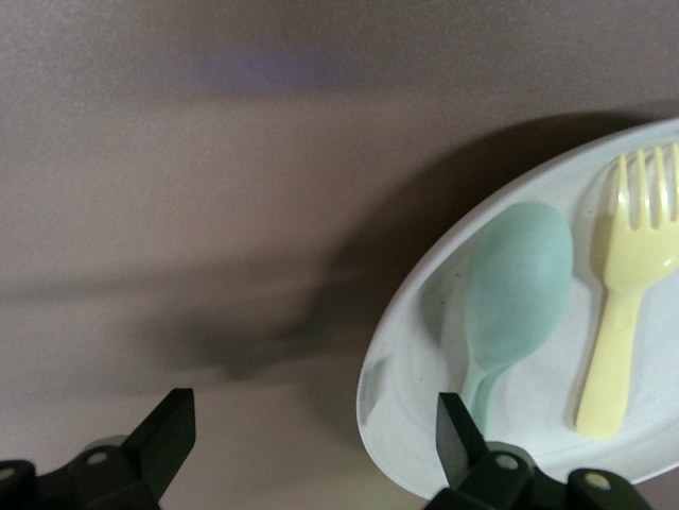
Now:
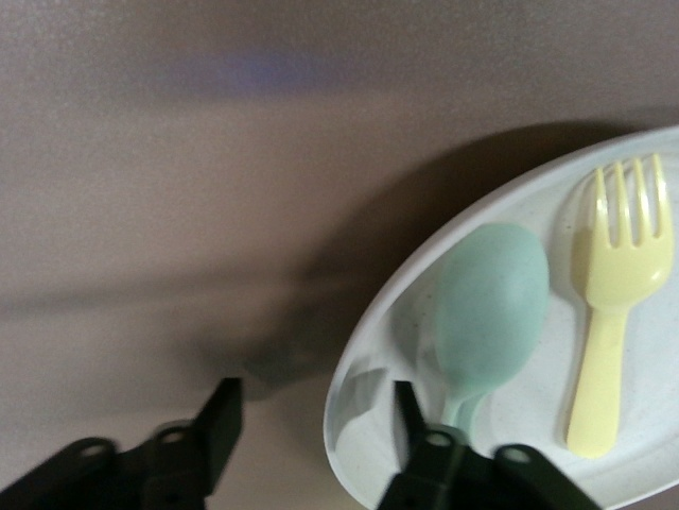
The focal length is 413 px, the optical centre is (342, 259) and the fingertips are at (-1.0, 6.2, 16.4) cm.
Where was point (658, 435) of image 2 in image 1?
[663, 418]
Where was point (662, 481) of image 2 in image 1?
[665, 463]
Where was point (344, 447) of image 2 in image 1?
[373, 421]
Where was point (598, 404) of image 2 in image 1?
[609, 386]
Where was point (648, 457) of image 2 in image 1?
[653, 440]
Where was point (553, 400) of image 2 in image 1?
[565, 381]
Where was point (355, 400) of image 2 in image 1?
[384, 376]
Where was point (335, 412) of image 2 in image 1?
[367, 390]
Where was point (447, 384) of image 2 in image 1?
[469, 361]
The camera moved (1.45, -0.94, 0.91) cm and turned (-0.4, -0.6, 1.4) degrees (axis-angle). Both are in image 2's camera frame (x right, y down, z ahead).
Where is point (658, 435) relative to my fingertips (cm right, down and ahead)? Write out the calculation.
Same point in image 1: (663, 418)
Lens distortion: small
Corrected for the turn = (663, 418) rotated by (0.4, 0.6, -1.4) degrees = (673, 408)
Disparity in y = 408 − 435 = -27 px
Pixels from centre = 408 − 259 = 149 px
Depth = (focal length × move down − pixels from centre × move ahead) ÷ disparity = (413 × (-0.94) − 149 × 0.91) ÷ (-27) = (-388.22 − 135.59) ÷ (-27) = -523.81 ÷ (-27) = 19.4 cm
Right of the camera ≈ 15.0 cm
Down from the camera ≈ 8.3 cm
Offset = (right, down, depth) − fingertips = (15.0, 8.3, 19.4) − (-1.0, 6.2, 16.4) = (16.0, 2.1, 3.0) cm
If I closed now, would that point be between the fingertips? no
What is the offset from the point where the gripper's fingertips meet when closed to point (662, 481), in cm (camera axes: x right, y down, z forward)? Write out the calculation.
Same point in image 1: (665, 463)
Lens distortion: small
Corrected for the turn = (665, 463) rotated by (0.4, 0.6, -1.4) degrees = (676, 453)
Disparity in y = 453 − 481 = -28 px
Pixels from centre = 453 − 259 = 194 px
Depth = (focal length × move down − pixels from centre × move ahead) ÷ disparity = (413 × (-0.94) − 194 × 0.91) ÷ (-28) = (-388.22 − 176.54) ÷ (-28) = -564.76 ÷ (-28) = 20.2 cm
Right of the camera ≈ 15.8 cm
Down from the camera ≈ 10.9 cm
Offset = (right, down, depth) − fingertips = (15.8, 10.9, 20.2) − (-1.0, 6.2, 16.4) = (16.8, 4.7, 3.8) cm
If I closed now, would that point be between the fingertips? no
